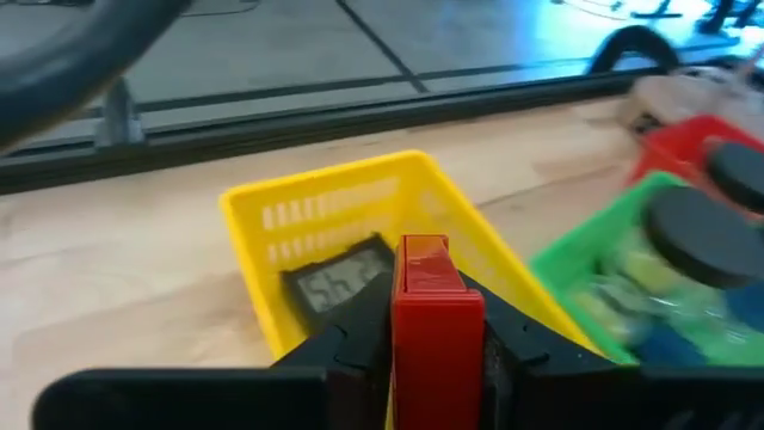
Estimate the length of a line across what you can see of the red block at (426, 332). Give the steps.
Actual span ≈ 1.7 cm
Endpoints: (392, 332), (484, 332)
Apparent span = 484 - 392 = 92 px
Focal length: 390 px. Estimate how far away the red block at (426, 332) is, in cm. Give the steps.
Distance from the camera = focal length * actual span / apparent span = 390 * 1.7 / 92 = 7.2 cm
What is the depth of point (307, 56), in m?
2.115
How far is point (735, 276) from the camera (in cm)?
13.1
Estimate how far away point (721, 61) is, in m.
0.537
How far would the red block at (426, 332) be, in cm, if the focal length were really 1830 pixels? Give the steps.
Distance from the camera = focal length * actual span / apparent span = 1830 * 1.7 / 92 = 33.8 cm
